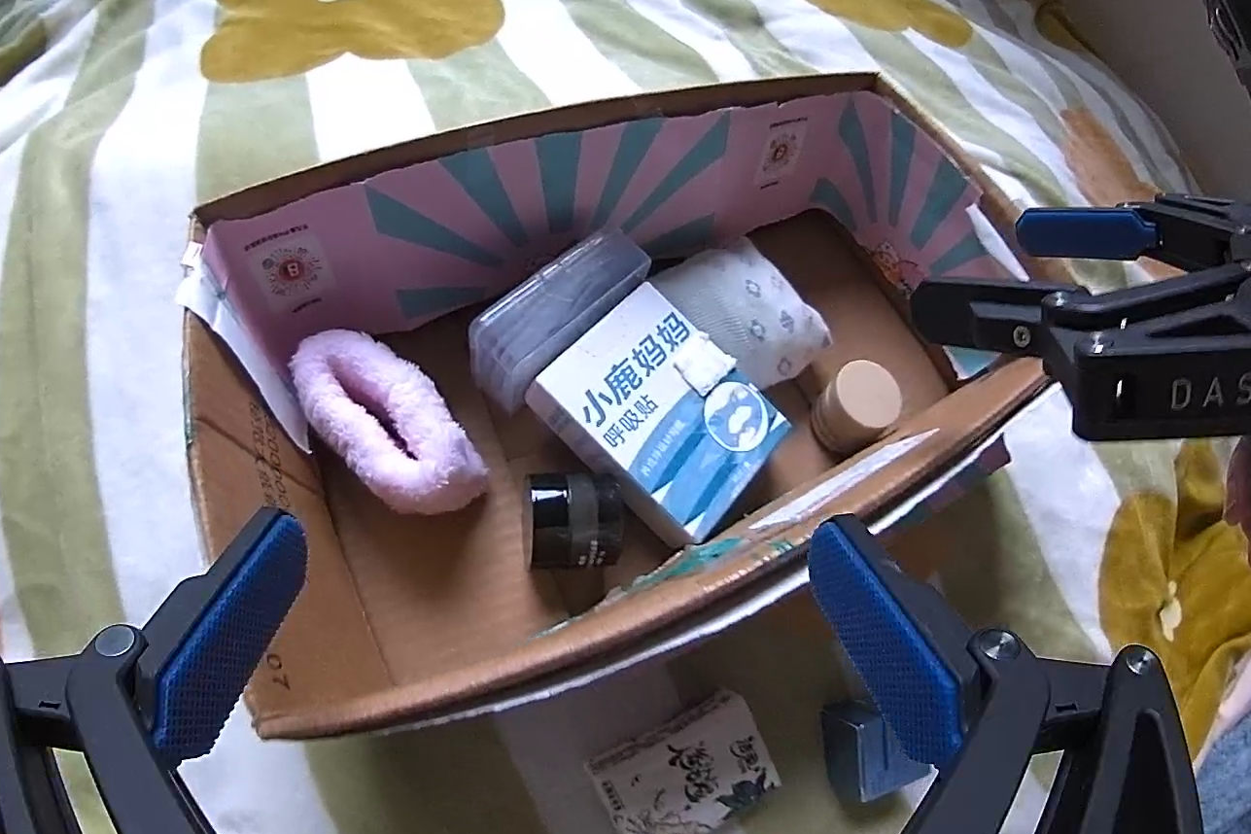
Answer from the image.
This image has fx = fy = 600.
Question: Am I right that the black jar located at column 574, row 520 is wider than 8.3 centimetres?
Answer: no

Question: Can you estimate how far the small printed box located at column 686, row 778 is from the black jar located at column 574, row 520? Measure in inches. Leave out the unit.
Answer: 4.2

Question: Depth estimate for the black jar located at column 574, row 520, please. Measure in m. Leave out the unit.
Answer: 0.198

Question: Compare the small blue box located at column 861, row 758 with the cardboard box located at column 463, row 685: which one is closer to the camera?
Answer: cardboard box

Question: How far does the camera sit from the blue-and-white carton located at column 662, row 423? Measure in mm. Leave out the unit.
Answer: 217

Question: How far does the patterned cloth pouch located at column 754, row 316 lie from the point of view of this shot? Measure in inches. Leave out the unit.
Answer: 9.5

